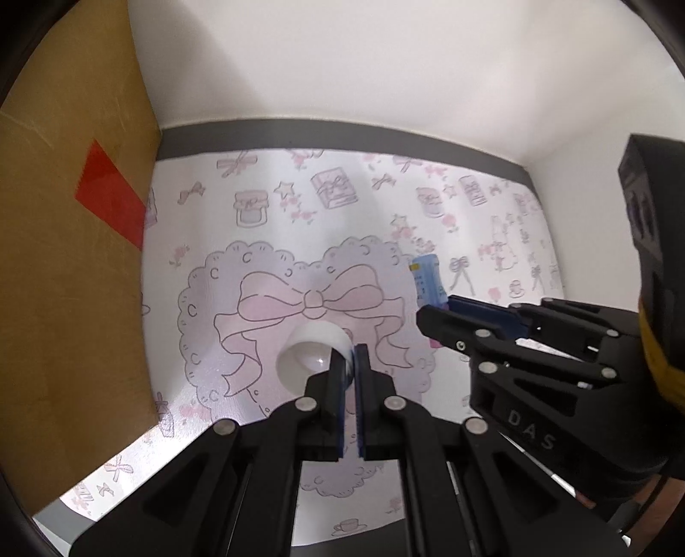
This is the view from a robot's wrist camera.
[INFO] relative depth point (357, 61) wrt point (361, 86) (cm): -3.4
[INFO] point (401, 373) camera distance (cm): 22.7
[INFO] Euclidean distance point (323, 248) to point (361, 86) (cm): 17.8
